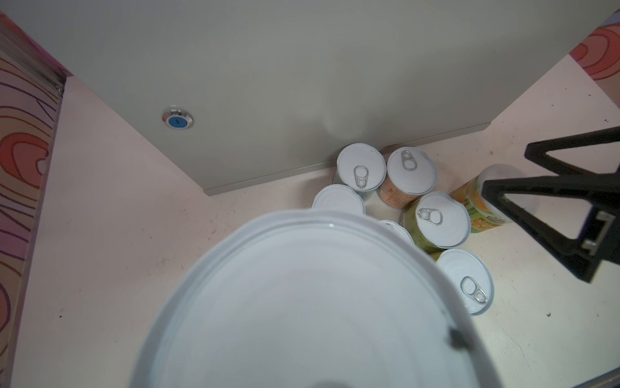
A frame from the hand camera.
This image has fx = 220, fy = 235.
Query: Tell me the distance from the viewpoint to the point at (561, 66). Give it in m. A rough figure will do. Just the number.
Result: 0.49
Query: Say the depth of the point at (569, 36). Give it in m. A rough figure will do. Just the number.
Result: 0.26
Query: the depth at the point at (153, 255) (m)? A rough figure will do. Just the number.
Result: 0.34
Query: Say how far the point at (256, 152) is from the point at (153, 255). Give it in m. A rough figure will do. Just the number.
Result: 0.23
Query: Find the depth of the point at (256, 152). Give it in m. A rough figure will do. Just the number.
Result: 0.30
